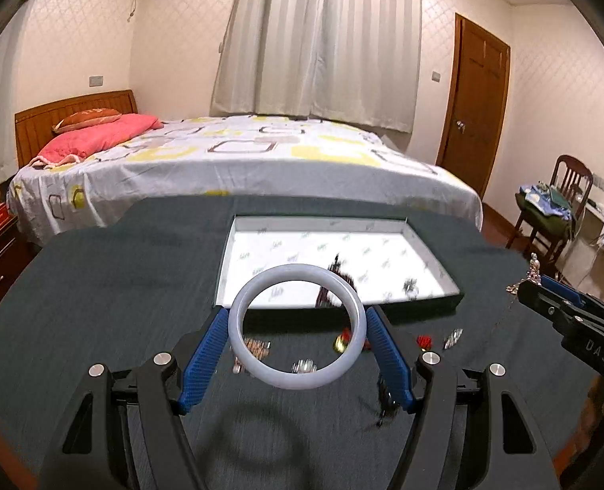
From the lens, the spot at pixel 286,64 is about one hundred fifty-one centimetres away.
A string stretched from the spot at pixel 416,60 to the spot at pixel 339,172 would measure one hundred eighty-two centimetres.
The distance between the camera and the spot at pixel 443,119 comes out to one hundred eighty centimetres.
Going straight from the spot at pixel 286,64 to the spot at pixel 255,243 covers one hundred seventy-seven centimetres.
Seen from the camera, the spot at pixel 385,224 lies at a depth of forty-five centimetres.
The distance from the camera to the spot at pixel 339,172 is sixty-two centimetres.
